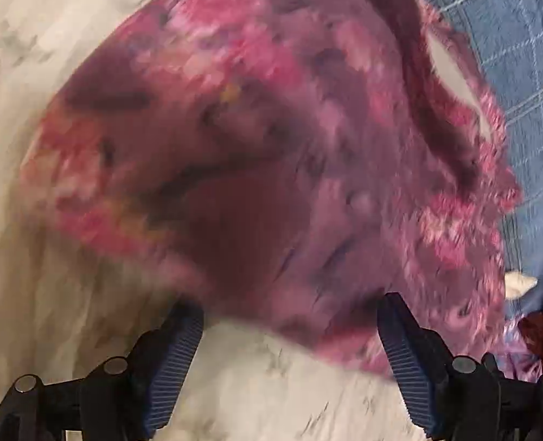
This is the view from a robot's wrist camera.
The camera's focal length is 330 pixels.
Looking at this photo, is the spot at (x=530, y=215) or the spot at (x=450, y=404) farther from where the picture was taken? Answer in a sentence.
In terms of distance to the camera, between the spot at (x=530, y=215) and the spot at (x=450, y=404) the larger belongs to the spot at (x=530, y=215).
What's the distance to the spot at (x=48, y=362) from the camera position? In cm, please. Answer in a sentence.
The camera is separated from the spot at (x=48, y=362) by 8.2 cm.
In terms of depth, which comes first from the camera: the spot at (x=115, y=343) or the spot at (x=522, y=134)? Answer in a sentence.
In the comparison between the spot at (x=115, y=343) and the spot at (x=522, y=134), the closer to the camera is the spot at (x=115, y=343).
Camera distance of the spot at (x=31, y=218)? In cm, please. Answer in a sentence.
The distance between the camera and the spot at (x=31, y=218) comes out to 8.6 cm.
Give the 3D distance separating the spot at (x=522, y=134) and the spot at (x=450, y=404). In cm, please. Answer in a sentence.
The actual distance between the spot at (x=522, y=134) and the spot at (x=450, y=404) is close to 36.9 cm.
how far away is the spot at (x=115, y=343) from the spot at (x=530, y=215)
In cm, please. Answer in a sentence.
The spot at (x=115, y=343) lies at a distance from the spot at (x=530, y=215) of about 51.5 cm.
